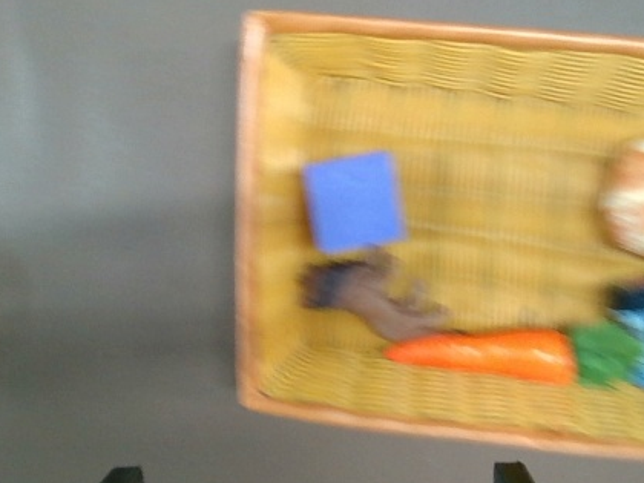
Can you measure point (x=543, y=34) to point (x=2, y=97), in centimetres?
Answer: 42 centimetres.
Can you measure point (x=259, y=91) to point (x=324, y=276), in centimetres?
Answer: 14 centimetres.
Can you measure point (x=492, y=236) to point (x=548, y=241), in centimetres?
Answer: 4 centimetres.
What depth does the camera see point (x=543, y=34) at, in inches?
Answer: 15 inches.
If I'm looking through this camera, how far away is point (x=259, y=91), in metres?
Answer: 0.40 metres.
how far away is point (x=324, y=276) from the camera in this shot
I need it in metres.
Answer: 0.46 metres.
